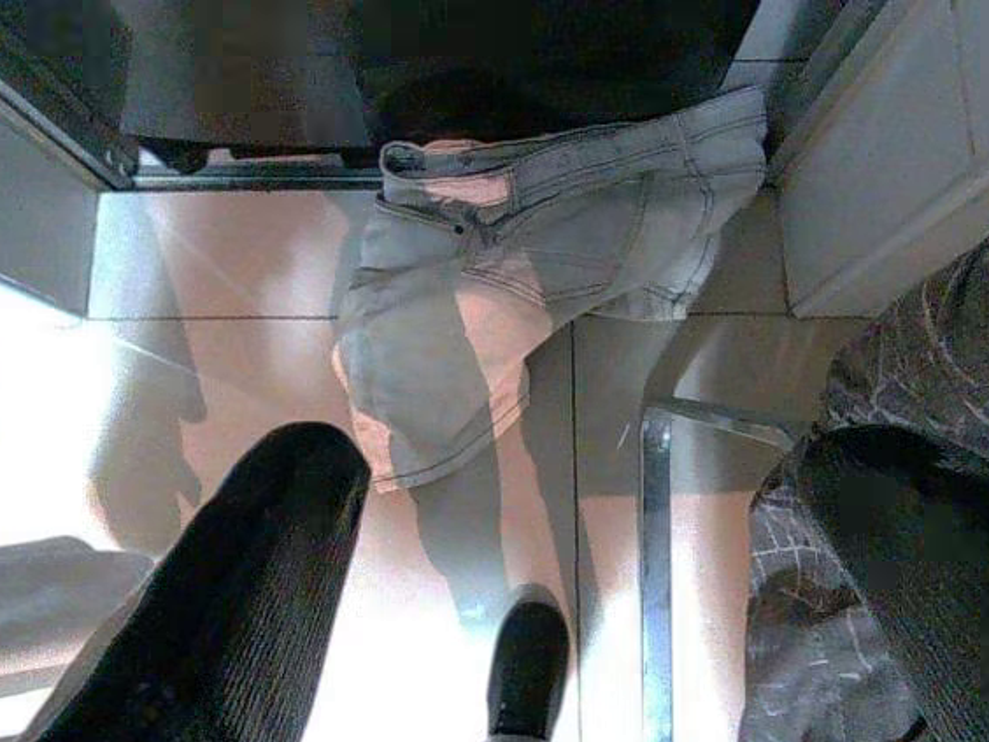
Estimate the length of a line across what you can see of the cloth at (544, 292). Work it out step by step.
Real span ≈ 33.0 cm
Edges: (340, 324), (710, 267)
Span in the image = √((710 - 340)² + (324 - 267)²) = 374 px
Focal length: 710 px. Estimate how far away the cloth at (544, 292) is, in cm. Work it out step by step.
Distance = focal length · real span / span in the image = 710 · 33.0 / 374 = 62.6 cm
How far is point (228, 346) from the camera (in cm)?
65.7
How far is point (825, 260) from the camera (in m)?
0.586
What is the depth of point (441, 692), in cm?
63.7
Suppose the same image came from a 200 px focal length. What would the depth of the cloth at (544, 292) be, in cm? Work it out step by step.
Distance = focal length · real span / span in the image = 200 · 33.0 / 374 = 17.6 cm
